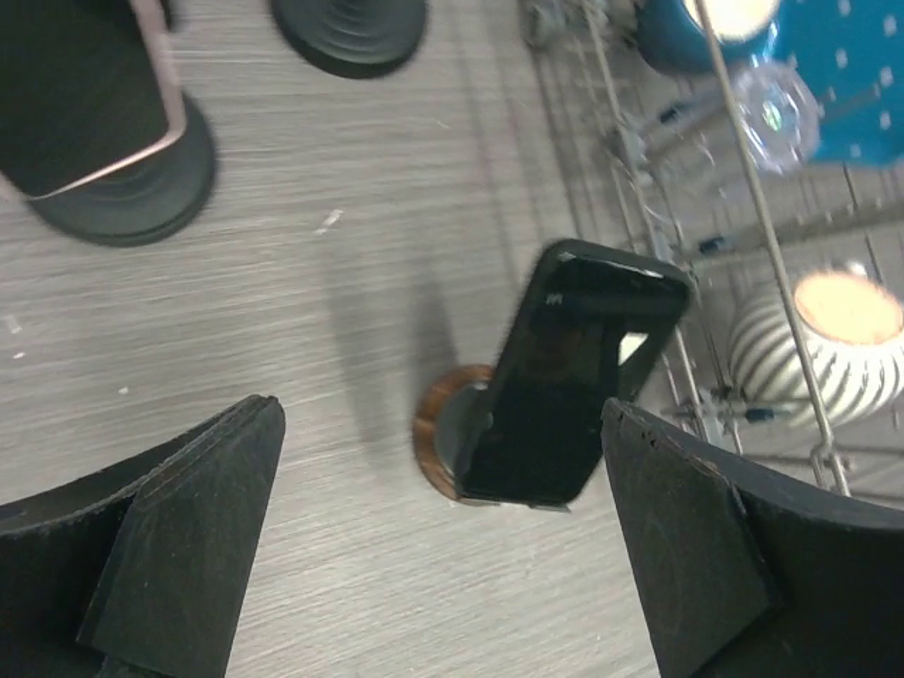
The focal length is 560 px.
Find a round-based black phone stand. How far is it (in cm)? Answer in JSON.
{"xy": [143, 204], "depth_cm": 31.5}
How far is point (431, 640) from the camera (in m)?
0.35
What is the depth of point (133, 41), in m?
0.19
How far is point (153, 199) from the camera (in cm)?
31.7
